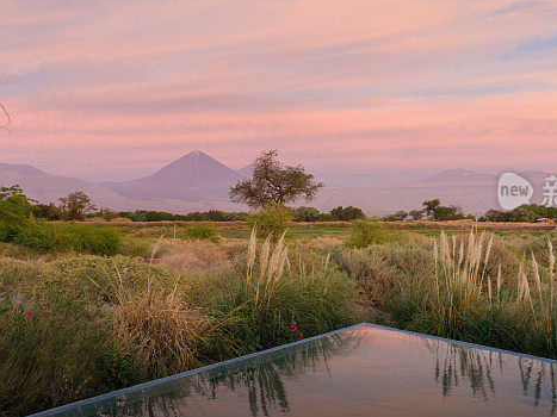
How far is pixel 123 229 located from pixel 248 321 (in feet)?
76.0

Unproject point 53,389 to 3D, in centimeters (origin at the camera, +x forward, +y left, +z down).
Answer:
(407, 153, 123)

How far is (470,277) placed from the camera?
666 cm

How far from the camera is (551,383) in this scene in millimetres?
3710

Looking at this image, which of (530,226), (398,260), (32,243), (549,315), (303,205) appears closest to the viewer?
(549,315)

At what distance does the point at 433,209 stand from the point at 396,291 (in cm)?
3354

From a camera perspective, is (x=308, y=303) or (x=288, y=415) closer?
(x=288, y=415)

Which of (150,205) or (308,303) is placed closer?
(308,303)

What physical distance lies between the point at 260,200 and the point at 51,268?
39499 millimetres

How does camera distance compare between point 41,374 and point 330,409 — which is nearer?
point 330,409

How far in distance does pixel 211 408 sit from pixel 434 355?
193 centimetres

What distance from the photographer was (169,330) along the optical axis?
5465mm

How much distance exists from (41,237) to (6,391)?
511 inches

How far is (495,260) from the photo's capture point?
10418 millimetres

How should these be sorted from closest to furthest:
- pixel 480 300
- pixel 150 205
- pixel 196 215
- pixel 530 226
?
pixel 480 300 < pixel 530 226 < pixel 196 215 < pixel 150 205

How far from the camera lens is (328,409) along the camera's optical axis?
318 centimetres

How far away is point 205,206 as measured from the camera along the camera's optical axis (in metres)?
52.5

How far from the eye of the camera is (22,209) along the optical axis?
50.6ft

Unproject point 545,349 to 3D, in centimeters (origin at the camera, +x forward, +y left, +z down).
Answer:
(545, -246, 130)

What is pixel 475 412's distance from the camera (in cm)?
313

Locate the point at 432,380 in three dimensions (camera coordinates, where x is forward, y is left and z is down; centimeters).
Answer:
(375, -97, 109)

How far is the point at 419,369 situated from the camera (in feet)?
13.1

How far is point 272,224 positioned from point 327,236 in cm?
422
